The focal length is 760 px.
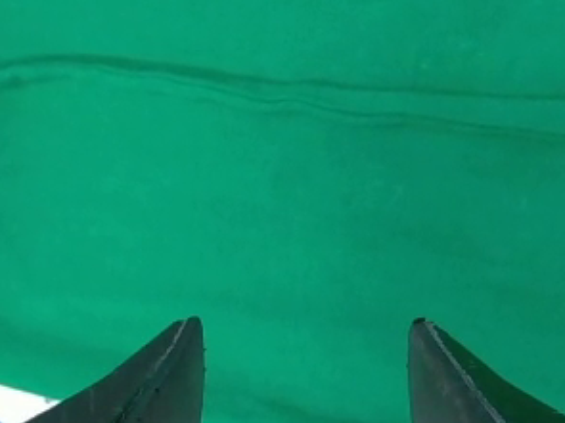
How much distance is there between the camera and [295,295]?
0.826ft

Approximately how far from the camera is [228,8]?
24.4 centimetres

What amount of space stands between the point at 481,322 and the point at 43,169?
0.169 meters

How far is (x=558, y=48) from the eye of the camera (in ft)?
0.674

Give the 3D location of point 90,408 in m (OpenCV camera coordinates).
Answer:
(-0.025, 0.026, 0.097)

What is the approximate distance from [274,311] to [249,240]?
0.026m

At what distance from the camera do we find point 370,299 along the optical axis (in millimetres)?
241

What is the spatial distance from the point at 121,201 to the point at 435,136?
11.7 centimetres

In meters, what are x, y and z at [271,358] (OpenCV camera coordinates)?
(-0.004, 0.051, 0.260)

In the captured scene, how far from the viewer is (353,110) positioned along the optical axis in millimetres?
232

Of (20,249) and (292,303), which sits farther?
(20,249)

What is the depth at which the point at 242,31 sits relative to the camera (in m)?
0.244

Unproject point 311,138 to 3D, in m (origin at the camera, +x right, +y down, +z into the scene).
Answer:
(0.009, -0.023, 0.239)

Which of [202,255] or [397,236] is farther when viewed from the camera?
[202,255]

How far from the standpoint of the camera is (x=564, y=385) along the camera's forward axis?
0.219 meters

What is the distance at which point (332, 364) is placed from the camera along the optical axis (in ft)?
0.822

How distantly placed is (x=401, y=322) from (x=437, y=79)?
0.250 ft

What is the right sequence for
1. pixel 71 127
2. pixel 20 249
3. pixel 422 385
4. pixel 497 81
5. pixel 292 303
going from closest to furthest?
pixel 422 385 < pixel 497 81 < pixel 292 303 < pixel 71 127 < pixel 20 249

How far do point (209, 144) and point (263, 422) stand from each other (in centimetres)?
10.0

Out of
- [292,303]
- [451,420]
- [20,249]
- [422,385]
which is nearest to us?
[451,420]

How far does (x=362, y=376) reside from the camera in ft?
0.809

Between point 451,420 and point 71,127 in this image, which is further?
point 71,127

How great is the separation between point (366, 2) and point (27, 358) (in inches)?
7.70
